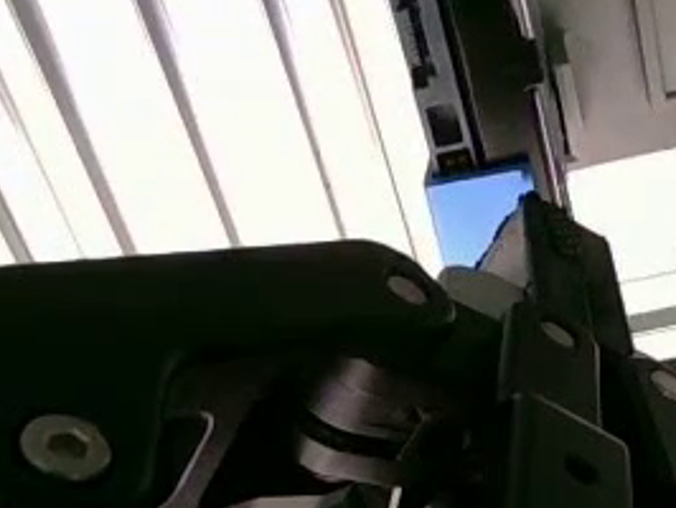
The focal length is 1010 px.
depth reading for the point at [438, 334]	11.5 cm
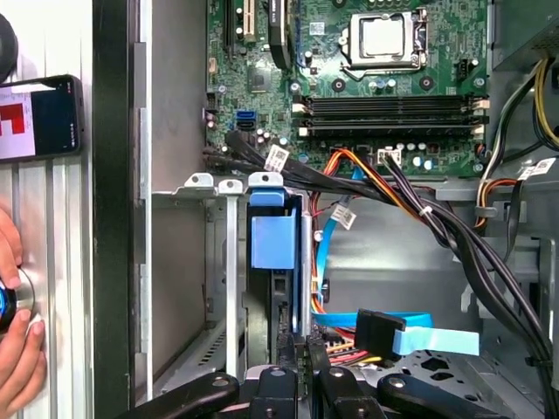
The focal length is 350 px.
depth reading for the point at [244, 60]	31.3 cm
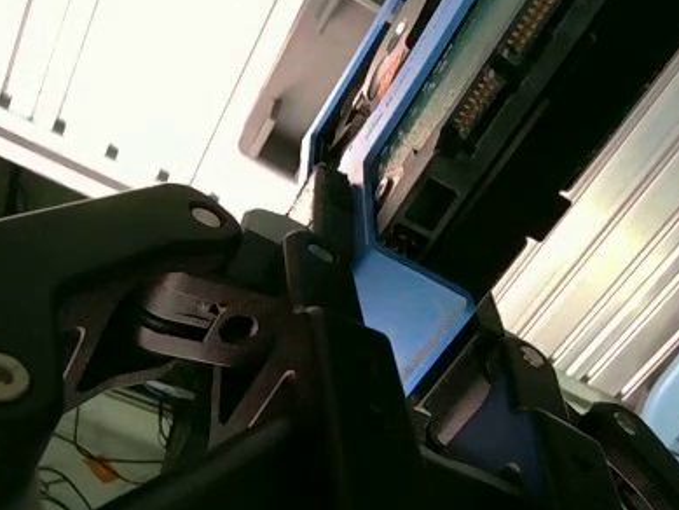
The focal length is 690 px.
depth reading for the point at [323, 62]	46.7 cm
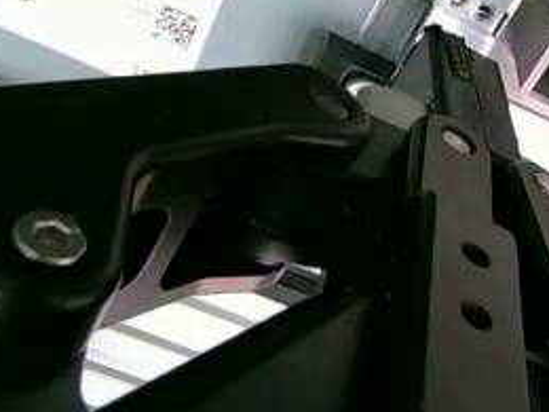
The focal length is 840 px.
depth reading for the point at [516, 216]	12.0 cm
